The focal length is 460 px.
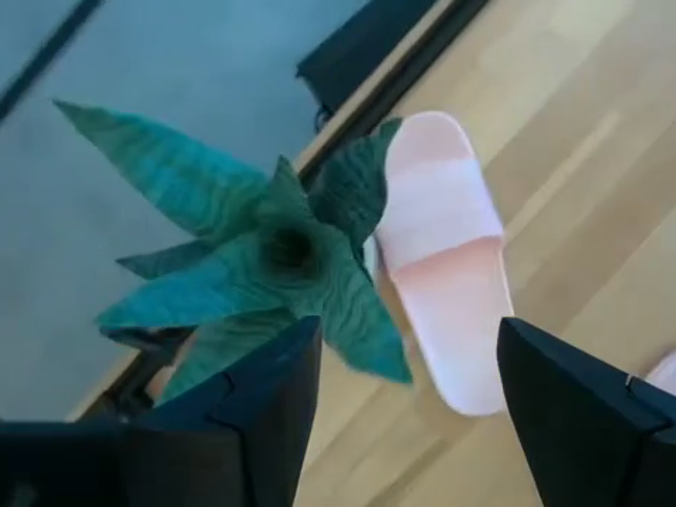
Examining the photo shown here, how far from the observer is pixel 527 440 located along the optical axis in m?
0.087

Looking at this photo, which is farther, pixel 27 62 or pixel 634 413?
pixel 27 62

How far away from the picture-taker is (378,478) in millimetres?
390

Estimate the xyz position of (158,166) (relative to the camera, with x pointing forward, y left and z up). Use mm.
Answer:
(237, 90, 44)

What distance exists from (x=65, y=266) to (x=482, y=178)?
4.856 ft

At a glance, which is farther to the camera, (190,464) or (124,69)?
(124,69)

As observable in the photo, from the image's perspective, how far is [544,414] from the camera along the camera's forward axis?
7.9 cm

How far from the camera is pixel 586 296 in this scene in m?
0.369

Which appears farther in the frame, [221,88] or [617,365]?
[221,88]

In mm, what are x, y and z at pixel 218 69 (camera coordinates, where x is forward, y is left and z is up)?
(1426, 362, 563)

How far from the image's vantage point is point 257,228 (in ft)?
0.836

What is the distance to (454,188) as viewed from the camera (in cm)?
34.8

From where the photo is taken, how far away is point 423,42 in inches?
16.03

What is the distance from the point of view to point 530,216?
384 mm

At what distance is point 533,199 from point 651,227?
0.329 feet

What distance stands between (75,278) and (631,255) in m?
1.531

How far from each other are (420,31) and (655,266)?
0.289 m

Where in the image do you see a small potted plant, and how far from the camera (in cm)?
(255, 268), 24.2 cm
